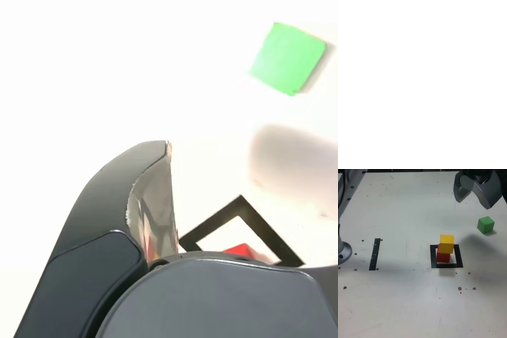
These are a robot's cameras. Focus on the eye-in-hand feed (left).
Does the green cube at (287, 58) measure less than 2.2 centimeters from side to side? no
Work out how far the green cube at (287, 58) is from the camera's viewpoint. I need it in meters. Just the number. 0.197
